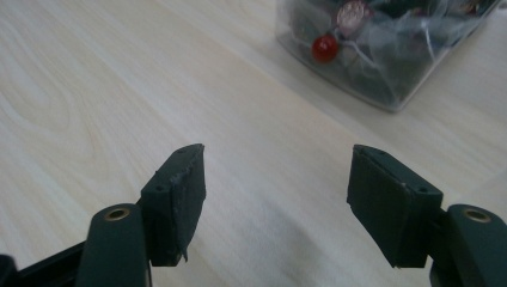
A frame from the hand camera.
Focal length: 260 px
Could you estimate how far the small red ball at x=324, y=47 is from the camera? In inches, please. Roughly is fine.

6in

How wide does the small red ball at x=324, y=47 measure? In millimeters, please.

16mm

